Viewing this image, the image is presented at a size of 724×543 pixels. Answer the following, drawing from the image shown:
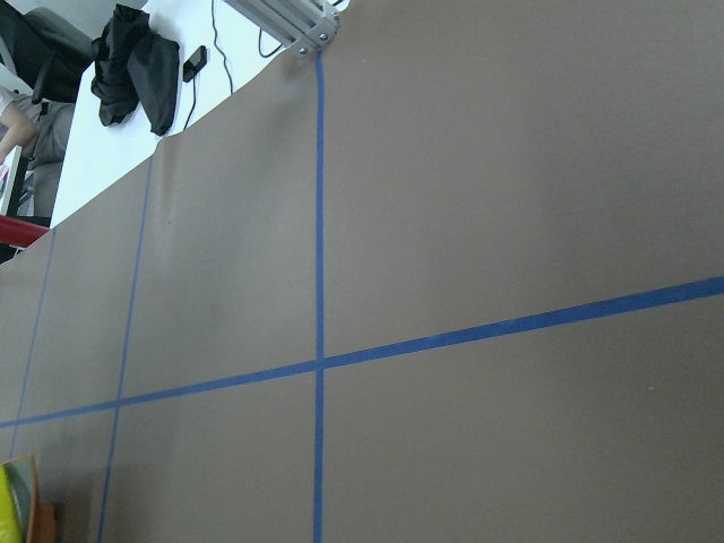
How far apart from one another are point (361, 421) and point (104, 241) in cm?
65.4

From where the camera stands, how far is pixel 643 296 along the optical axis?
0.320m

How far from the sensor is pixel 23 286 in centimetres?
113.0

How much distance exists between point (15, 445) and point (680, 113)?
111.2 centimetres

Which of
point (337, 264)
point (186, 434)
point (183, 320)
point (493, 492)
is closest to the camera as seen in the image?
point (493, 492)

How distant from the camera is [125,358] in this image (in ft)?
2.435

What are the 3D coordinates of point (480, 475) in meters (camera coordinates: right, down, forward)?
(0.081, 0.142, 0.360)

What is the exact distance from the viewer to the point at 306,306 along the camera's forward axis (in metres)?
0.518

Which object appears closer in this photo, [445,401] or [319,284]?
[445,401]

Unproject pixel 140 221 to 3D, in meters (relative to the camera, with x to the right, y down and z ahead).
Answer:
(-0.346, -0.076, 0.814)

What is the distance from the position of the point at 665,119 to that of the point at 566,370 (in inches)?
6.88

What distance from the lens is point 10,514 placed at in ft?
2.299

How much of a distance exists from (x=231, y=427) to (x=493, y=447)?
0.301 m

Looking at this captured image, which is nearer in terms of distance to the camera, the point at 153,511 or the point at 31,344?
the point at 153,511

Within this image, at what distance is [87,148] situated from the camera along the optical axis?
126.3 centimetres

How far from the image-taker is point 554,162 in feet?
1.245

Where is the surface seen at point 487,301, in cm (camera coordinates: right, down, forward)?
(9.3, 2.4, 38.9)

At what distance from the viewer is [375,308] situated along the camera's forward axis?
1.506 feet

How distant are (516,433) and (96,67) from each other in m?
1.049

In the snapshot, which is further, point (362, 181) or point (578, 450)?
point (362, 181)

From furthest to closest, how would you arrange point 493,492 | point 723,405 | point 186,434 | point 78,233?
point 78,233 → point 186,434 → point 493,492 → point 723,405

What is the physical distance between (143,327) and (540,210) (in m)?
0.573

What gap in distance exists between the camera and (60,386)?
868mm
